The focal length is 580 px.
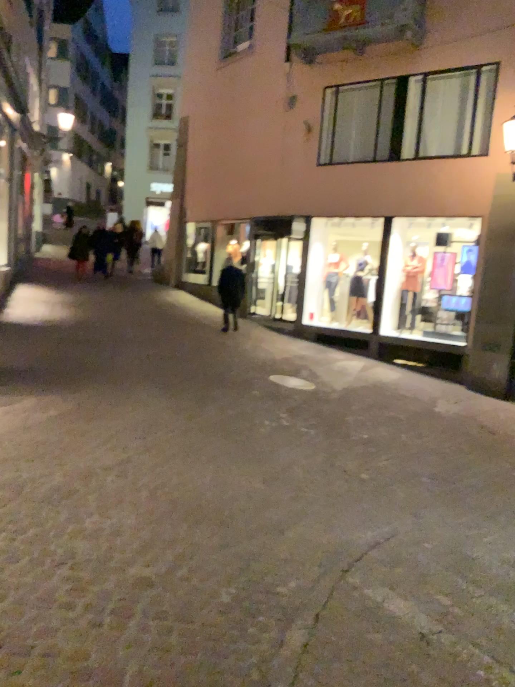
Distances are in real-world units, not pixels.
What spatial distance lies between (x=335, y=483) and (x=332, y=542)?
1.19 metres

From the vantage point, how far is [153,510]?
11.3 ft

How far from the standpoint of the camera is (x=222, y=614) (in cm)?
249

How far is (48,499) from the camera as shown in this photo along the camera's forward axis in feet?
11.0

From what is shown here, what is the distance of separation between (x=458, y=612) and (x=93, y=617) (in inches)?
70.1

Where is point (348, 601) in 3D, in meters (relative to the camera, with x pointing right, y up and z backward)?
(0.45, -1.29, -2.81)

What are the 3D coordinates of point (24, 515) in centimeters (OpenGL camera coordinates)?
(-125, -96, -310)

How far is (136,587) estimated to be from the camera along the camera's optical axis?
257 cm

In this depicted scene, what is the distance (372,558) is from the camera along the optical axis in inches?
135

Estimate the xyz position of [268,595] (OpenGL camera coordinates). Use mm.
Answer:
(55, -1224, -2723)

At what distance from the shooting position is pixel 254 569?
2973mm

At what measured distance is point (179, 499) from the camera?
12.1 ft

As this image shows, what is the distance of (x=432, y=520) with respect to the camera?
4391 mm

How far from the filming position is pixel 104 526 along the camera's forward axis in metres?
3.12
